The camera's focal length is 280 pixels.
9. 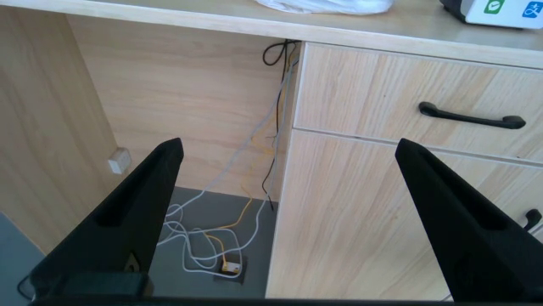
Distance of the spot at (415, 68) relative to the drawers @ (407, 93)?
~1.4 inches.
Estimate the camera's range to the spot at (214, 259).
~43.1 inches.
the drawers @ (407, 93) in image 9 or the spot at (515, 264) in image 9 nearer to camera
The spot at (515, 264) in image 9.
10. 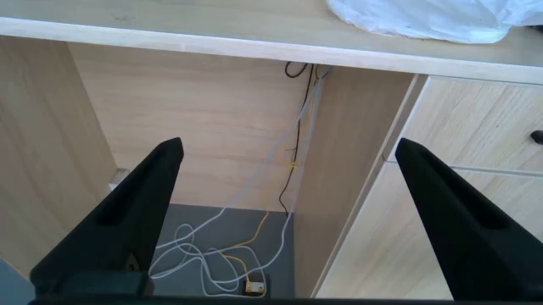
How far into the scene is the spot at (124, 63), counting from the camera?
~32.2 inches.
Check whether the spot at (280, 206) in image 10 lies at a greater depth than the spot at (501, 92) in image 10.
Yes.
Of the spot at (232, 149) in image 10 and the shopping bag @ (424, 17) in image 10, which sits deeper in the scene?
The spot at (232, 149) in image 10.
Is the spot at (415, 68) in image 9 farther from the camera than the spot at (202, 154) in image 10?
No.
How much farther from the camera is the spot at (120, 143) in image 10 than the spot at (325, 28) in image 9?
27.5 inches.
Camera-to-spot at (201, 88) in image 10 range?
~34.1 inches.
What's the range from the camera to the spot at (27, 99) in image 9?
~31.0 inches.
